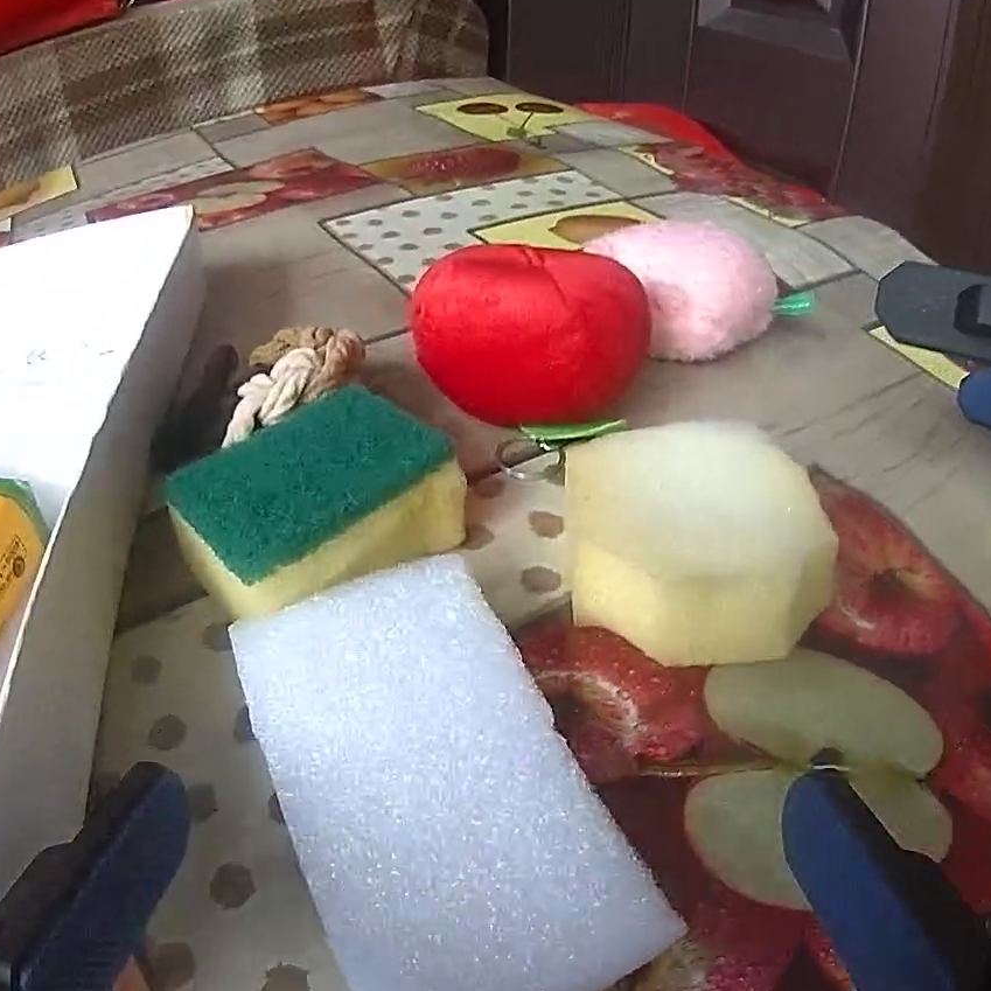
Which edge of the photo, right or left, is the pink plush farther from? left
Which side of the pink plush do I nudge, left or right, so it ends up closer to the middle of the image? right
